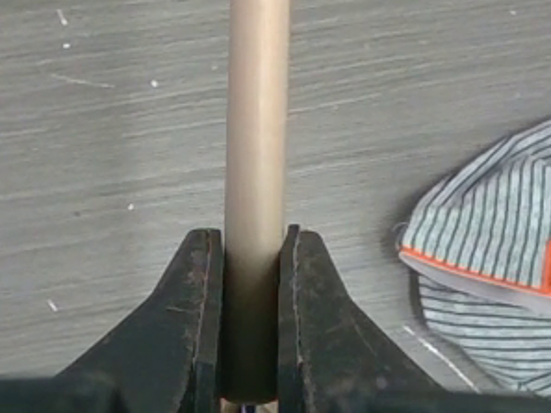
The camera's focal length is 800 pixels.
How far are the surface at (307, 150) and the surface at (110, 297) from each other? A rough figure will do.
My estimate is 141 millimetres.
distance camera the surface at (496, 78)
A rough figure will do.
About 490 millimetres from the camera.
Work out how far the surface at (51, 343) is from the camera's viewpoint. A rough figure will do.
It's roughly 446 millimetres from the lens.
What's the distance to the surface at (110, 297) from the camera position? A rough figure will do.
Roughly 452 millimetres from the viewpoint.
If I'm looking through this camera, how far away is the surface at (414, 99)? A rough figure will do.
Roughly 483 millimetres.
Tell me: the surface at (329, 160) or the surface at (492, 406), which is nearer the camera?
The surface at (492, 406) is in front.
